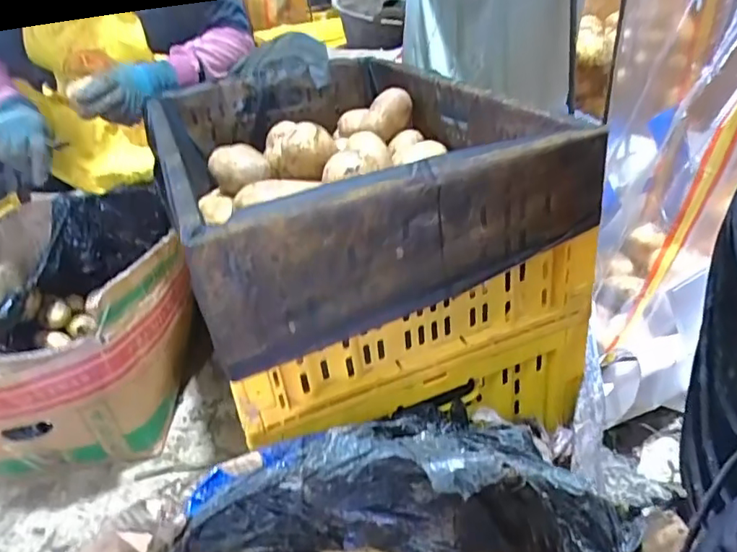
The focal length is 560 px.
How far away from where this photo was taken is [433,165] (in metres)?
0.472

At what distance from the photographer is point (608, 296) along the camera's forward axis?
0.822 metres

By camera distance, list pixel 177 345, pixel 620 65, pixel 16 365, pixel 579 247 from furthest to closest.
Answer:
1. pixel 177 345
2. pixel 620 65
3. pixel 16 365
4. pixel 579 247

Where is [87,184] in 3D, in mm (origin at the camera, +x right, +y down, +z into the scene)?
(-535, -174, 1066)

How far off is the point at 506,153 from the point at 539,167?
33 mm

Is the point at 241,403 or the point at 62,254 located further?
the point at 62,254

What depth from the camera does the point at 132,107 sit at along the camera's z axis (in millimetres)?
1010

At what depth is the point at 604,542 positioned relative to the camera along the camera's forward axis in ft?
1.380

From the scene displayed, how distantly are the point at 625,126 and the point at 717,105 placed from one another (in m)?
0.253

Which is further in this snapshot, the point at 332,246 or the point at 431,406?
the point at 431,406

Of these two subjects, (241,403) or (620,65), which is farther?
(620,65)

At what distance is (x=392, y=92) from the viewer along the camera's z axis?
831mm

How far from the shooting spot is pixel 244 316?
1.546 ft

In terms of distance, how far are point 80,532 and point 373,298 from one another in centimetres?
55.5

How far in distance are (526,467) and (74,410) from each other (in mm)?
613

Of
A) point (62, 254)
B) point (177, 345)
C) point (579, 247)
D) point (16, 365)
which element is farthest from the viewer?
point (62, 254)

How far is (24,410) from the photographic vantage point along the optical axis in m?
0.737

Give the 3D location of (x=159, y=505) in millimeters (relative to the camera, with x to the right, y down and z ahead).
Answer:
(-287, 315, 770)

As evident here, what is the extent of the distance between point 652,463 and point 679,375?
0.120m

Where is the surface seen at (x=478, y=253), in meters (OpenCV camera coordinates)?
(0.107, -0.021, 0.547)

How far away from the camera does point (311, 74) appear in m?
0.949

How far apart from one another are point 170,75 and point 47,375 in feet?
1.899

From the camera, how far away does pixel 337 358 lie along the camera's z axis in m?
0.538
